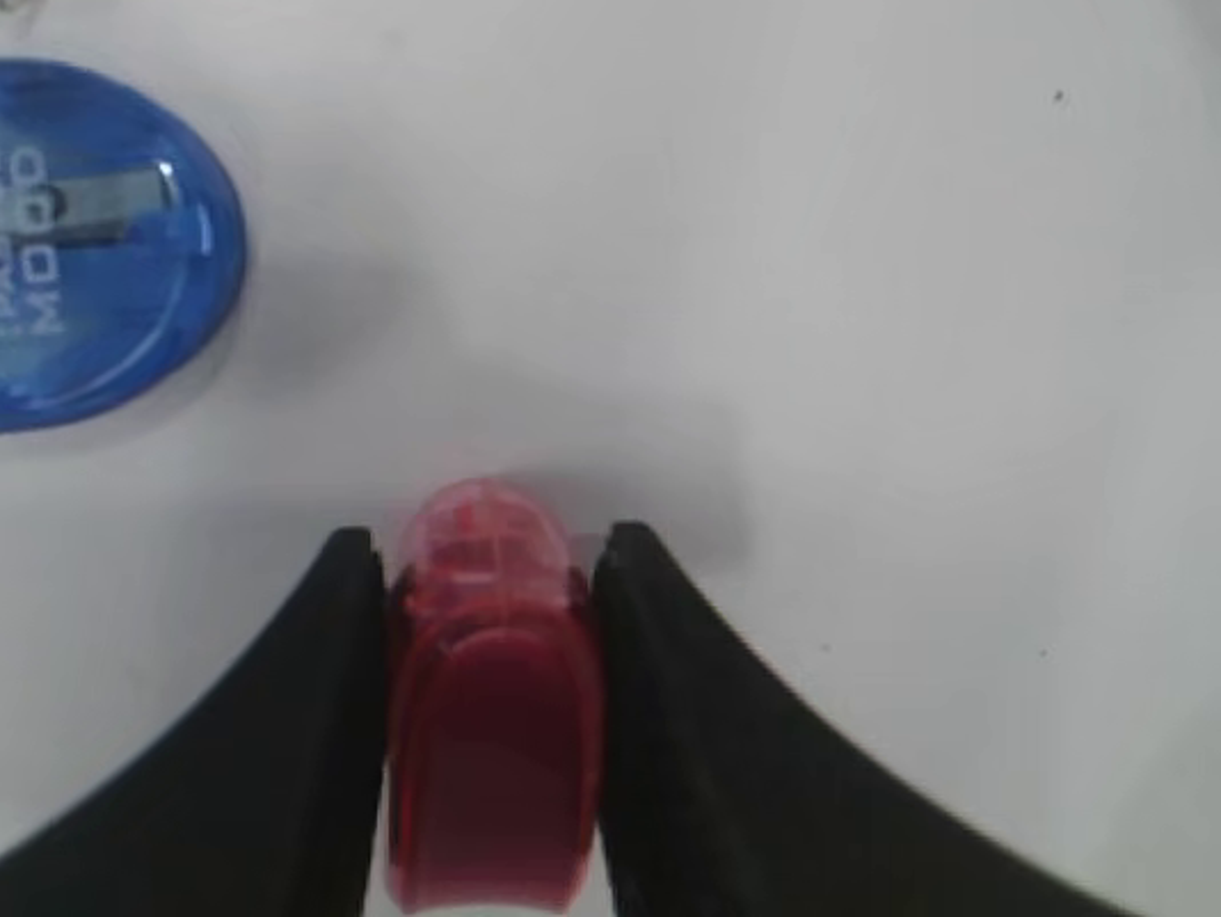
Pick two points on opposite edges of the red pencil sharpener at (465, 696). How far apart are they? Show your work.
Actual size ≈ 1.9 cm
Edges: (389, 695), (602, 698)
Apparent size = √((602 − 389)² + (698 − 695)²) = 213 px
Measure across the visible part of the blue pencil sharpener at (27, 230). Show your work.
Actual size ≈ 3.6 cm
Edges: (12, 60), (46, 427)
Apparent size = √((46 − 12)² + (427 − 60)²) = 369 px
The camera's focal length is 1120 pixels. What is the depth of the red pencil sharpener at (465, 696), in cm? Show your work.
Depth = focal length × actual size ÷ apparent size = 1120 × 1.9 ÷ 213 = 10.0 cm
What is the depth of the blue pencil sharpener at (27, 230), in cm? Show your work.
Depth = focal length × actual size ÷ apparent size = 1120 × 3.6 ÷ 369 = 10.9 cm
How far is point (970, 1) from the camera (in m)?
0.136
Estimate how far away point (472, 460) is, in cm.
13.3
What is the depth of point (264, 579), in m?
0.131
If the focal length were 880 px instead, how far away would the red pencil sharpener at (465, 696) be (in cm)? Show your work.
Depth = focal length × actual size ÷ apparent size = 880 × 1.9 ÷ 213 = 7.8 cm
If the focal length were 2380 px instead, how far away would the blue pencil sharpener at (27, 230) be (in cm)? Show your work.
Depth = focal length × actual size ÷ apparent size = 2380 × 3.6 ÷ 369 = 23.2 cm
